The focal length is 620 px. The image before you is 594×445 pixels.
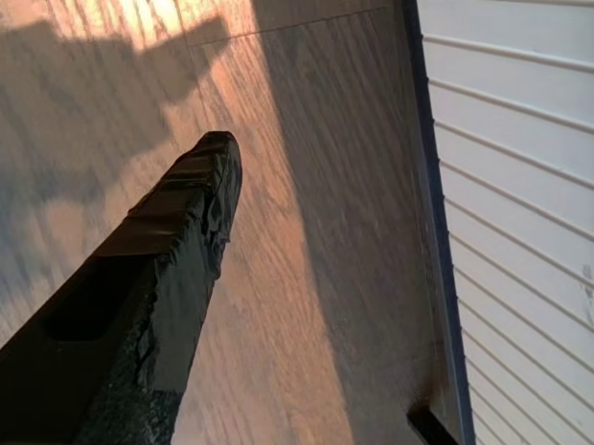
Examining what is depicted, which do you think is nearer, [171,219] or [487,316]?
[171,219]

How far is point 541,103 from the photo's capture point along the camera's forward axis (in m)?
0.205

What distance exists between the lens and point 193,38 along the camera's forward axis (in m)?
0.364

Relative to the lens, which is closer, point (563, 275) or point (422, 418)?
point (563, 275)

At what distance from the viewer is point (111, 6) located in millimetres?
347

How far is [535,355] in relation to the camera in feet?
0.878

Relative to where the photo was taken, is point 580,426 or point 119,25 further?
point 119,25

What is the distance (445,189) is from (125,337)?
246 millimetres

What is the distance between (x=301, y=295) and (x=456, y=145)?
7.84 inches

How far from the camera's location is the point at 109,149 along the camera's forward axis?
0.372 metres

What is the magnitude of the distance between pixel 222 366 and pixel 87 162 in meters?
0.164

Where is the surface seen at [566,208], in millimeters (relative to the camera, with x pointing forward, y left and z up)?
(210, -97, 5)

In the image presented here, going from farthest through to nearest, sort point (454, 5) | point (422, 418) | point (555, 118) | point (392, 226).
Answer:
point (422, 418) → point (392, 226) → point (454, 5) → point (555, 118)

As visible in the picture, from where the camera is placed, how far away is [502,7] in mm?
211

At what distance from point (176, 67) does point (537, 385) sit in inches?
10.23

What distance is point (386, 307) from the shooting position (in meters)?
0.472

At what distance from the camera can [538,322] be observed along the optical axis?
10.05 inches

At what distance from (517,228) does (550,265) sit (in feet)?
0.076

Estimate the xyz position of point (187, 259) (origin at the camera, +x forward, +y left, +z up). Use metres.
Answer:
(0.103, 0.017, -0.006)

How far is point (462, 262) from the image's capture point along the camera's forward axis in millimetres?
313

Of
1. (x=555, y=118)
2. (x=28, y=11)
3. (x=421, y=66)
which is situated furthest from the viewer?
(x=28, y=11)

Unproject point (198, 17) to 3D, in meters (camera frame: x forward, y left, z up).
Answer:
(0.362, 0.054, 0.117)

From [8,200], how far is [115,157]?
0.190 feet
